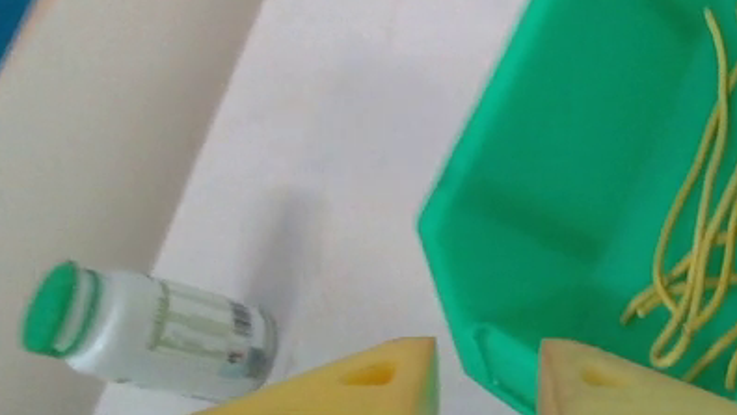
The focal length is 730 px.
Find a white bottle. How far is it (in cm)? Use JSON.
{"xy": [120, 326], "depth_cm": 31.7}
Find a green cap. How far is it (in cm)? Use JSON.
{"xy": [58, 298], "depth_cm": 31.2}
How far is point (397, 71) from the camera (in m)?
0.403
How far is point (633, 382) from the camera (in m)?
0.078
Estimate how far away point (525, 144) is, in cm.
22.2
